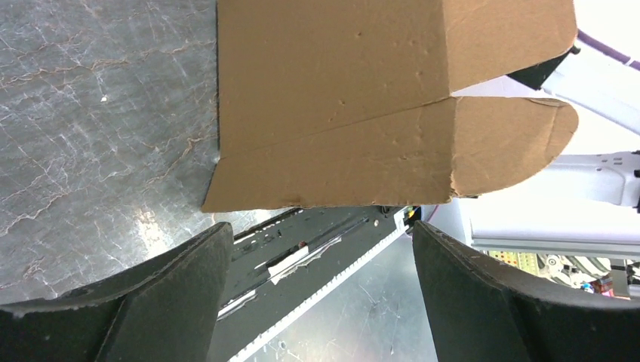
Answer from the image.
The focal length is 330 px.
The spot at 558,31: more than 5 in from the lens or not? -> yes
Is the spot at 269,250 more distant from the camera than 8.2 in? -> yes
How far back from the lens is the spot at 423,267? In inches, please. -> 5.1 in
